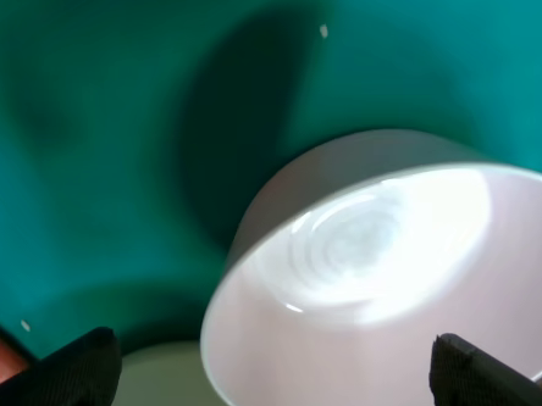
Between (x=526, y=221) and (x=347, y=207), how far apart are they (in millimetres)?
59

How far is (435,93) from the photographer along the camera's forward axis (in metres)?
0.125

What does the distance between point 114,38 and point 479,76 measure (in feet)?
0.355

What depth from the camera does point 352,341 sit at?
6.51 inches

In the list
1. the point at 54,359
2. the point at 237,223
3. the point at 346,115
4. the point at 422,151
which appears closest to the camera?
the point at 54,359

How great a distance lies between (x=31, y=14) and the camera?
103 millimetres

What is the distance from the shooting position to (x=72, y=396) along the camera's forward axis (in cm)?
7.6

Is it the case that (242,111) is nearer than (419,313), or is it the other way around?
(242,111)

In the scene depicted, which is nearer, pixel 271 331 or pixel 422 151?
pixel 422 151

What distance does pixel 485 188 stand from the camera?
13.6 centimetres

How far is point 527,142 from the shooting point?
13.8 centimetres

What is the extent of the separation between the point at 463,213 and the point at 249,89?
89mm

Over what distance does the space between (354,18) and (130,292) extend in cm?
13.1

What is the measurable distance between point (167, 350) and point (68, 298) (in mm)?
47

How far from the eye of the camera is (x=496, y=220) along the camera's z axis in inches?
5.52

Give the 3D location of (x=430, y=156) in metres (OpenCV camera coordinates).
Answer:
(0.040, -0.012, 0.098)

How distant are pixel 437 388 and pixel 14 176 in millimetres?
138

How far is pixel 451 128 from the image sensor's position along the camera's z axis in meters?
0.132

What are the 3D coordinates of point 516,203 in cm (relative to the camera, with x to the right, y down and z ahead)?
(8.1, 0.0, 12.9)

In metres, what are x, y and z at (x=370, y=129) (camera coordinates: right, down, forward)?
(0.033, -0.024, 0.130)

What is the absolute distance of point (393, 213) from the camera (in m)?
0.142

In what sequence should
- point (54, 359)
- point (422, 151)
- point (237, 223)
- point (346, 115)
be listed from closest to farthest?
point (54, 359) < point (422, 151) < point (346, 115) < point (237, 223)

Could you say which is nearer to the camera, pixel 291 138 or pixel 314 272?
pixel 291 138
